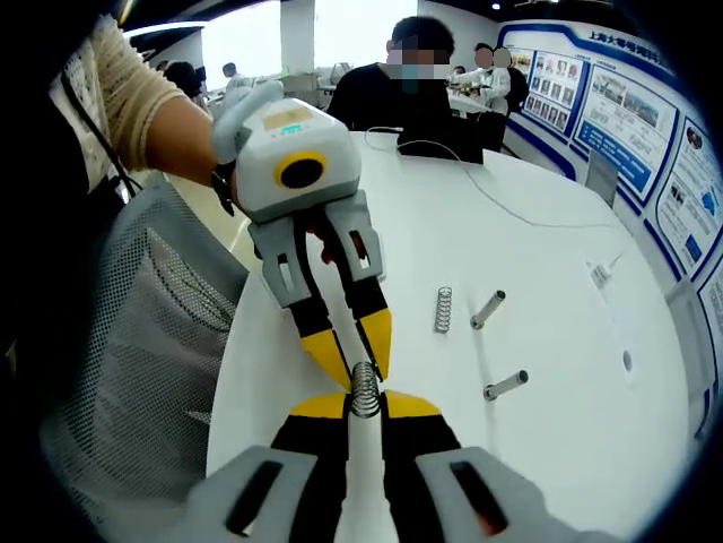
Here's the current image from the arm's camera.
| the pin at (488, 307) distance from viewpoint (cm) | 21.2 |
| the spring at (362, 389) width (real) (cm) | 1.6 |
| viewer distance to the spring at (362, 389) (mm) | 127 |
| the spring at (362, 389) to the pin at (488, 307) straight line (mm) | 154 |
